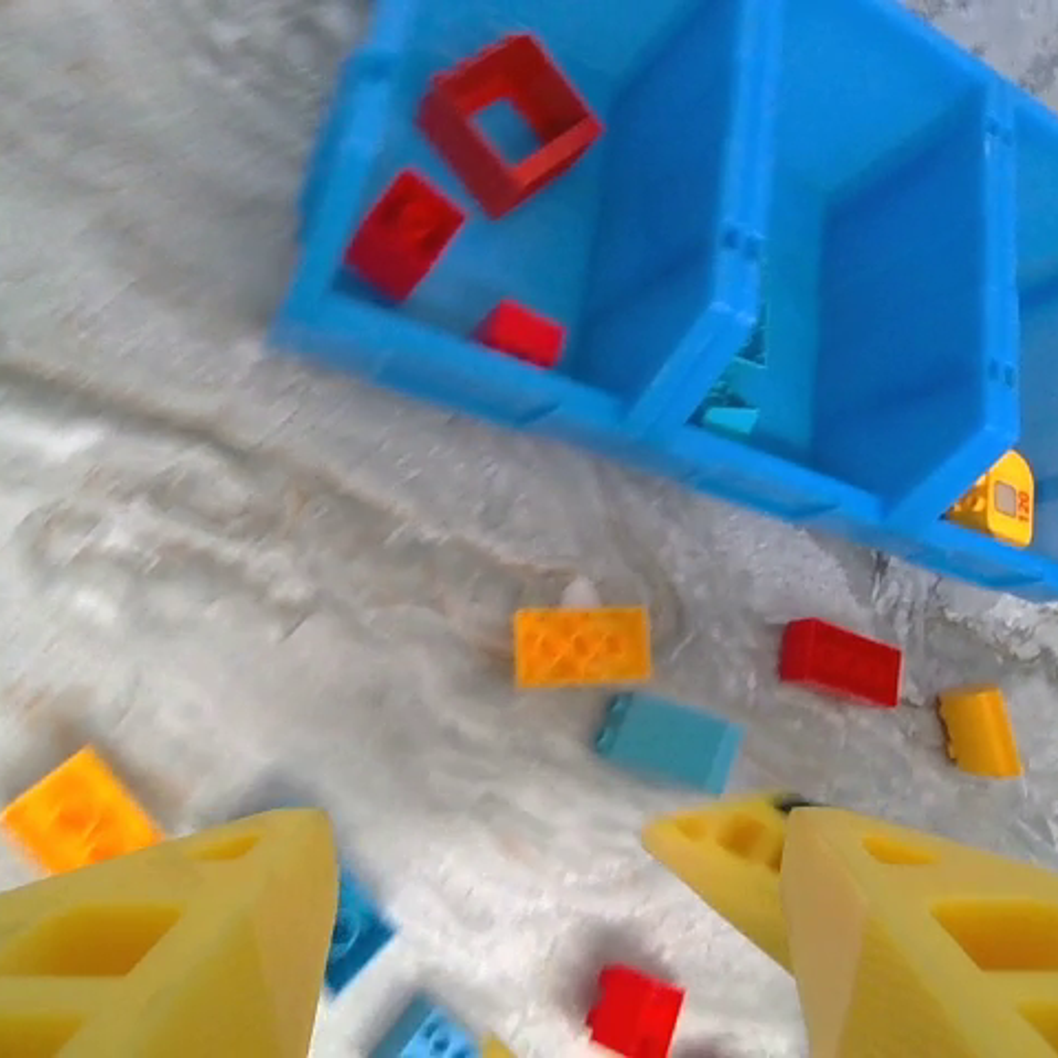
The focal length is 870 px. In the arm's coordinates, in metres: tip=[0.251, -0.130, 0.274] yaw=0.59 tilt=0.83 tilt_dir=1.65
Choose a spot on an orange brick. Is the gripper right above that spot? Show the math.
Orange brick: at (580, 644)
Spot straight below the gripper: (222, 782)
Error right in the image ~ 0.140 m
Error up in the image ~ 0.057 m
Image right, in the arm's axes = (cos(yaw), sin(yaw)) = (cos(0.59), sin(0.59)) = (0.831, 0.556)
Image up, in the arm's axes = (-sin(yaw), cos(yaw)) = (-0.556, 0.831)
Move = error right * image right + error up * image up = 0.140 * (0.831, 0.556) + 0.057 * (-0.556, 0.831) = (0.085, 0.125) m
Goal = tip + move = (0.251, -0.130) + (0.085, 0.125) = (0.336, -0.005) m
Distance to move = sqrt(0.085**2 + 0.125**2) = 0.151 m
Lined up (within 0.02 m)? 0.151 >= 0.02, so no
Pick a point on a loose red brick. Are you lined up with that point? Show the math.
Loose red brick: at (840, 660)
Spot straight below the gripper: (222, 782)
Error right in the image ~ 0.289 m
Error up in the image ~ 0.056 m
Image right, in the arm's axes = (cos(yaw), sin(yaw)) = (cos(0.59), sin(0.59)) = (0.831, 0.556)
Image up, in the arm's axes = (-sin(yaw), cos(yaw)) = (-0.556, 0.831)
Move = error right * image right + error up * image up = 0.289 * (0.831, 0.556) + 0.056 * (-0.556, 0.831) = (0.209, 0.207) m
Goal = tip + move = (0.251, -0.130) + (0.209, 0.207) = (0.460, 0.077) m
Distance to move = sqrt(0.209**2 + 0.207**2) = 0.294 m
Lined up (within 0.02 m)? 0.294 >= 0.02, so no
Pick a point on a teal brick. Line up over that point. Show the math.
Teal brick: at (668, 741)
Spot straight below the gripper: (222, 782)
Error right in the image ~ 0.176 m
Error up in the image ~ 0.015 m
Image right, in the arm's axes = (cos(yaw), sin(yaw)) = (cos(0.59), sin(0.59)) = (0.831, 0.556)
Image up, in the arm's axes = (-sin(yaw), cos(yaw)) = (-0.556, 0.831)
Move = error right * image right + error up * image up = 0.176 * (0.831, 0.556) + 0.015 * (-0.556, 0.831) = (0.138, 0.110) m
Goal = tip + move = (0.251, -0.130) + (0.138, 0.110) = (0.389, -0.020) m
Distance to move = sqrt(0.138**2 + 0.110**2) = 0.176 m
Lined up before the move (within 0.02 m)? 0.176 >= 0.02, so no
